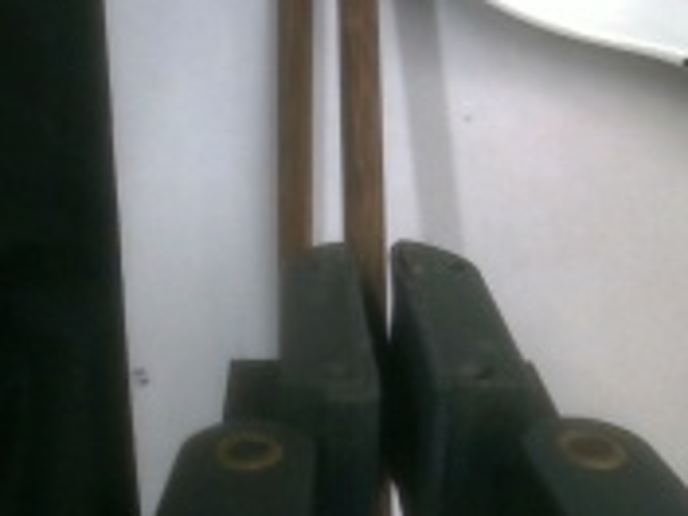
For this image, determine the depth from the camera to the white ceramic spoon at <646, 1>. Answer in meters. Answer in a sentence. The white ceramic spoon at <646, 1> has a depth from the camera of 0.147 meters.
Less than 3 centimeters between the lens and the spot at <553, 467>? no
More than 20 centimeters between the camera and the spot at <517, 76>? no
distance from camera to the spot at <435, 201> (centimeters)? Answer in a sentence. The z-distance from the camera to the spot at <435, 201> is 15.1 centimeters.
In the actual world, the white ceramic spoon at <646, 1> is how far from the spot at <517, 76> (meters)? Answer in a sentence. The spot at <517, 76> lies at a distance from the white ceramic spoon at <646, 1> of about 0.024 meters.
